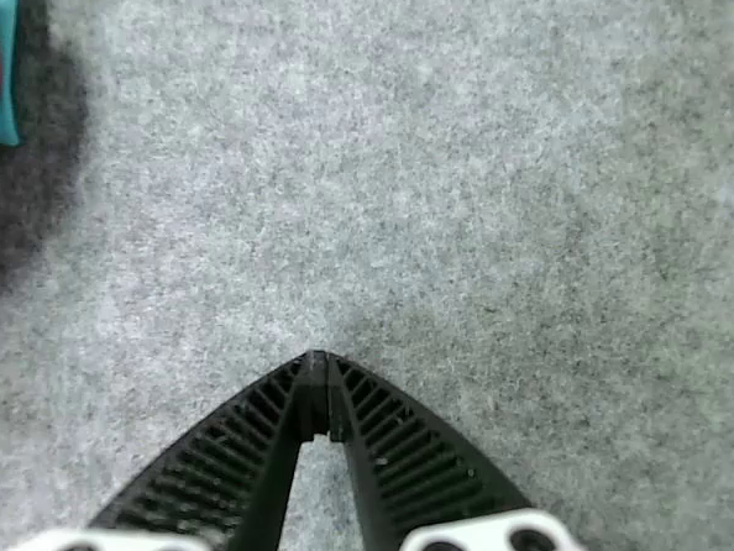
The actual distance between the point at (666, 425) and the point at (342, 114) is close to 4.0 inches.
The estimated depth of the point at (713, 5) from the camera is 5.1 inches.
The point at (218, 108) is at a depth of 5.5 inches.
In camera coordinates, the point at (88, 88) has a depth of 5.7 inches.
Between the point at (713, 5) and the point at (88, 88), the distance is 6.0 inches.
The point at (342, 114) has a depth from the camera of 5.4 inches.
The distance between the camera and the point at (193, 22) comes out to 5.6 inches.
